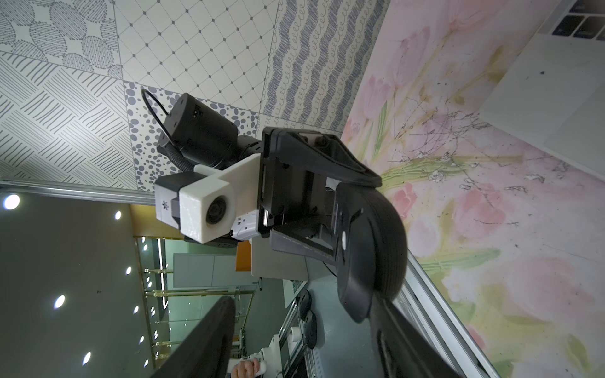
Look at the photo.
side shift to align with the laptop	262 millimeters right
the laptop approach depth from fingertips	179 millimeters
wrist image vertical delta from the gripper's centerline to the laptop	58 millimeters up
